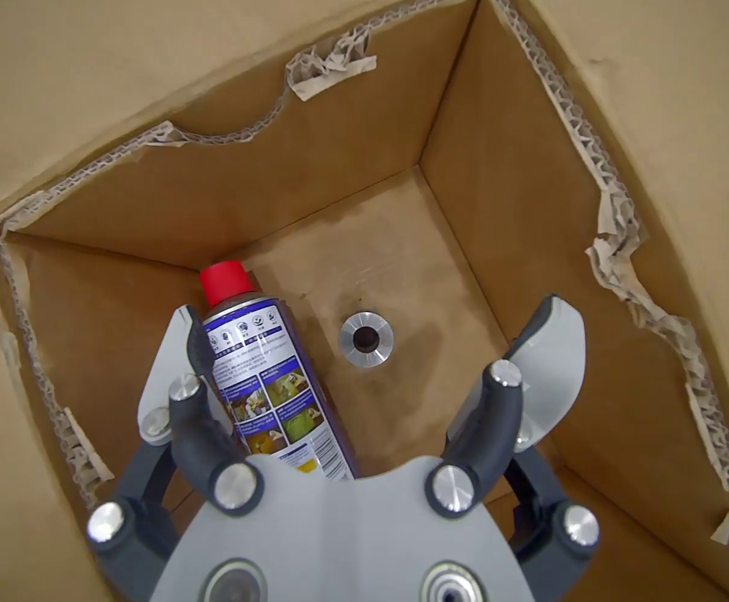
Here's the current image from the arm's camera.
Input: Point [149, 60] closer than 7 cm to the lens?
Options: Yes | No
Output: No
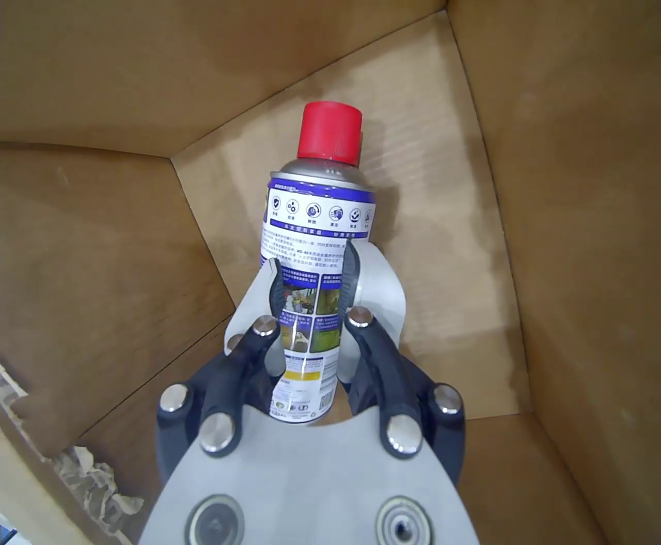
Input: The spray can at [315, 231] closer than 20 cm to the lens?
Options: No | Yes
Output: Yes
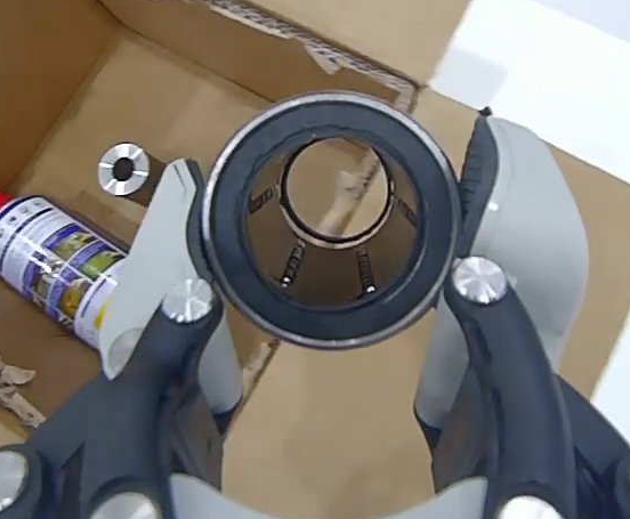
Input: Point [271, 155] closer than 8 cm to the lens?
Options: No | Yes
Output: No
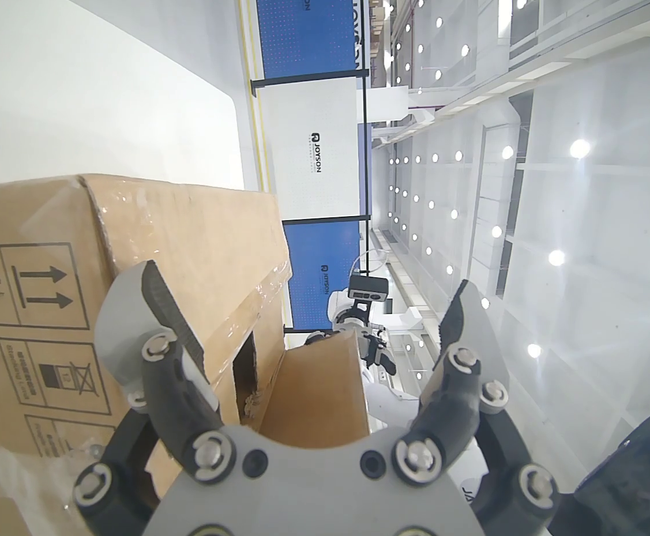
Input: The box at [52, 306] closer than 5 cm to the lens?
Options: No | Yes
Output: No
